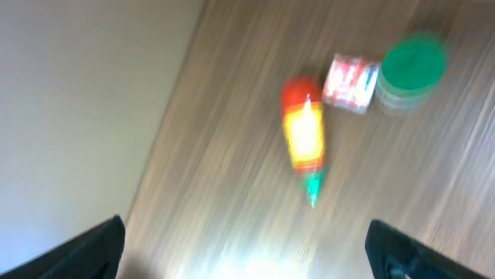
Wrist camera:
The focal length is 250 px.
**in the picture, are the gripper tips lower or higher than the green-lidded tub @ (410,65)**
Lower

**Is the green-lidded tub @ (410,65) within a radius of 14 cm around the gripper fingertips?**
No

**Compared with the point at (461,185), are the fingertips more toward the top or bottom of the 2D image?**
Bottom

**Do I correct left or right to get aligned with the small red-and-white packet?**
Right

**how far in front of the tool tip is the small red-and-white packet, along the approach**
31.5 cm

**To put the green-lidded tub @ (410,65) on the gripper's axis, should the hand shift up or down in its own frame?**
Up

